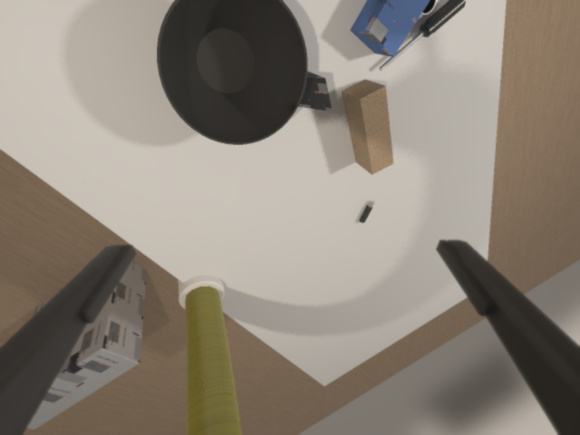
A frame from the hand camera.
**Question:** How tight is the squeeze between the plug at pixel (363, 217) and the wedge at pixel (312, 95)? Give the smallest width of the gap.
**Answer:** 0.26 metres

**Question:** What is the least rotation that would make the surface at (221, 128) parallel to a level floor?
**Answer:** 67 degrees

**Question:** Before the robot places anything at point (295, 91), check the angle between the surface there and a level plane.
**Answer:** 75 degrees

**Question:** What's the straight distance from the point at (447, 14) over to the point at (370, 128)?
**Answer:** 0.20 metres

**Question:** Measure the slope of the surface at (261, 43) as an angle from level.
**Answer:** 57 degrees

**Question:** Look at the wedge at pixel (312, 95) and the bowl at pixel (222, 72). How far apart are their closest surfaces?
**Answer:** 0.04 metres

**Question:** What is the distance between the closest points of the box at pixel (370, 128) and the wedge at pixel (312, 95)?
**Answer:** 0.05 metres

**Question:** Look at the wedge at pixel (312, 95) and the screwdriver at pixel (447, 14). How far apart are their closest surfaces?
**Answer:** 0.11 metres

